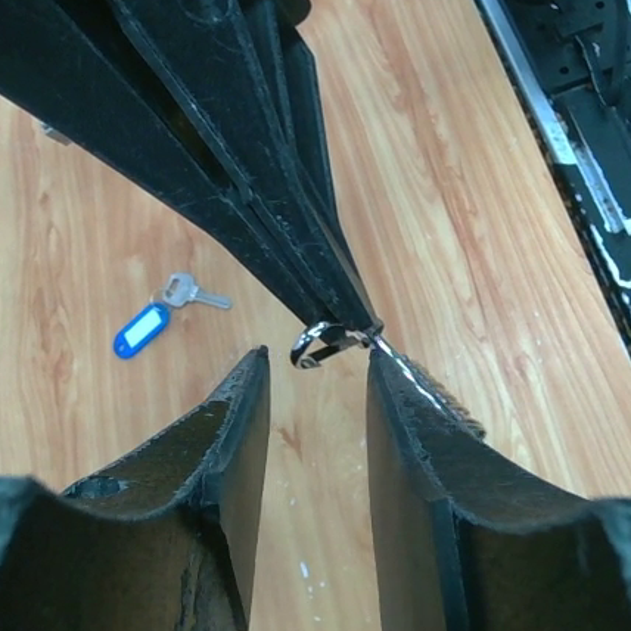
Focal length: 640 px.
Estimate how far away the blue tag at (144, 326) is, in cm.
45.4
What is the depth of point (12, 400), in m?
0.459
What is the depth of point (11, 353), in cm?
47.4
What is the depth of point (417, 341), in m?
0.394
